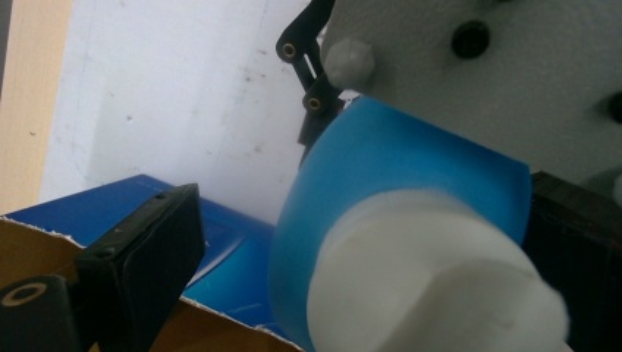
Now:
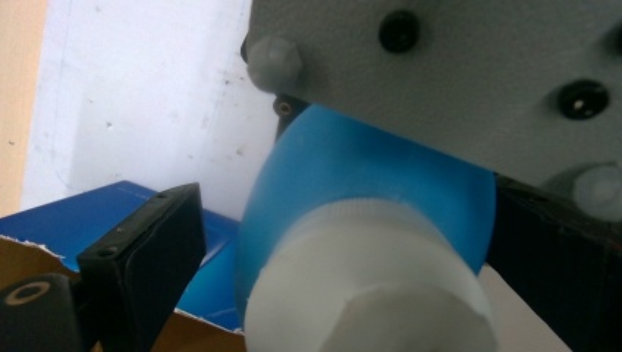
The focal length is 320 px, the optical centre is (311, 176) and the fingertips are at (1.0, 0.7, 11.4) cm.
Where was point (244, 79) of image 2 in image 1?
[265, 77]
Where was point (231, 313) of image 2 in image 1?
[254, 308]
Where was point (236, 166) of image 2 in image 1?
[255, 163]
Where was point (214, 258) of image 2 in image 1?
[233, 254]
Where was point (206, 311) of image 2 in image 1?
[226, 307]
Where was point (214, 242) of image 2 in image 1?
[233, 238]
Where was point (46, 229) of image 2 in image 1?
[70, 220]
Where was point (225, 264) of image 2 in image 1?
[244, 260]
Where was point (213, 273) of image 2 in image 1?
[233, 269]
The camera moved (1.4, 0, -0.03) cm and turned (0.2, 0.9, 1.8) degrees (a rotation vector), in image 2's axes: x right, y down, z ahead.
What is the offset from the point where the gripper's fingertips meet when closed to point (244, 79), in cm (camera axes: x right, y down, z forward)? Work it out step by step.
In image 1: (265, 77)
Lens distortion: small
Without the rotation = (265, 77) rotated by (-0.2, -0.9, -1.8) degrees = (257, 80)
Disparity in x = 257 − 244 = 13 px
Pixels from centre = 257 − 311 = -54 px
Depth = (focal length × move right − pixels from centre × move ahead) / disparity = (320 × 1.4 − (-54) × (-0.03)) / 13 = (448 − 1.62) / 13 = 446.38 / 13 = 34.3 cm
Right of the camera = (x − centre x) × depth / focal length = (244 − 311) × 34.3 / 320 = -7.2 cm
Down from the camera = (y − centre y) × depth / focal length = (79 − 176) × 34.3 / 320 = -10.4 cm
From the fingertips = (right, down, depth) − fingertips = (-7.2, -10.4, 34.3) − (1.0, 0.7, 11.4) = (-8.2, -11.1, 22.9) cm
Would the fingertips close on that exact spot? no
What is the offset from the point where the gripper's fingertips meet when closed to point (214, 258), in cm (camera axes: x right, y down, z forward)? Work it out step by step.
In image 1: (233, 254)
Lens distortion: small
Without the rotation = (233, 254) rotated by (-0.2, -0.9, -1.8) degrees = (230, 258)
Disparity in x = 230 − 214 = 16 px
Pixels from centre = 230 − 311 = -81 px
Depth = (focal length × move right − pixels from centre × move ahead) / disparity = (320 × 1.4 − (-81) × (-0.03)) / 16 = (448 − 2.43) / 16 = 445.57 / 16 = 27.8 cm
Right of the camera = (x − centre x) × depth / focal length = (214 − 311) × 27.8 / 320 = -8.4 cm
Down from the camera = (y − centre y) × depth / focal length = (258 − 176) × 27.8 / 320 = 7.1 cm
From the fingertips = (right, down, depth) − fingertips = (-8.4, 7.1, 27.8) − (1.0, 0.7, 11.4) = (-9.4, 6.4, 16.4) cm
Would the fingertips close on that exact spot? no
